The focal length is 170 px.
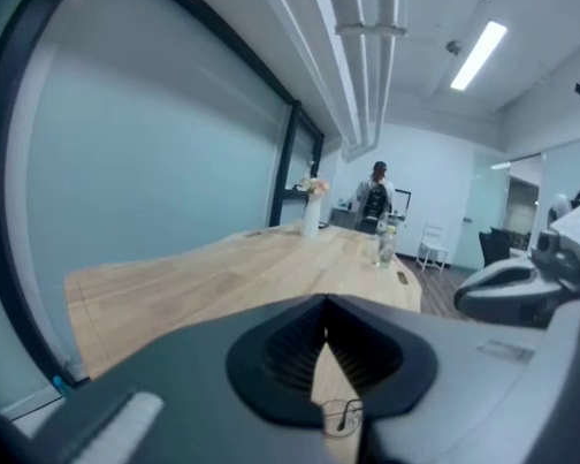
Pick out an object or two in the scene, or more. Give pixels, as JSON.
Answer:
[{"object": "ceiling strip lamp", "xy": [481, 55]}]

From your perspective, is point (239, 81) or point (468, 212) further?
point (468, 212)

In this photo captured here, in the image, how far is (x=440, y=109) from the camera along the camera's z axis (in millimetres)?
2146

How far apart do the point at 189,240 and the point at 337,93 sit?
1788 millimetres

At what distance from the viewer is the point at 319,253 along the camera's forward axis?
73.8cm

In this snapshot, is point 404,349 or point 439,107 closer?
point 404,349

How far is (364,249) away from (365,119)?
6.105 ft

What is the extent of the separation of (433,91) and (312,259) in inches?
159.07

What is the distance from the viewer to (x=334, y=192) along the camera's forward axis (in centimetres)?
257.8

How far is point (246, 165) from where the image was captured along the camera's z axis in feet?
3.958

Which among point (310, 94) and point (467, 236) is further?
point (467, 236)

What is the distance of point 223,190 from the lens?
109.3cm

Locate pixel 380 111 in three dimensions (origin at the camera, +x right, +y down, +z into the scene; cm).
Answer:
(97.3, -135.6, 149.1)

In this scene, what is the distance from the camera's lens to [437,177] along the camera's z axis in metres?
2.423

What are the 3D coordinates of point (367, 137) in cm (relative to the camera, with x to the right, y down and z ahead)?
(126.0, -157.7, 243.6)

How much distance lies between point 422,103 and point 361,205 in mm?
2831

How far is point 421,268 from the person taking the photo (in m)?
2.532

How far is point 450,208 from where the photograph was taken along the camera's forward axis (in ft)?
7.851
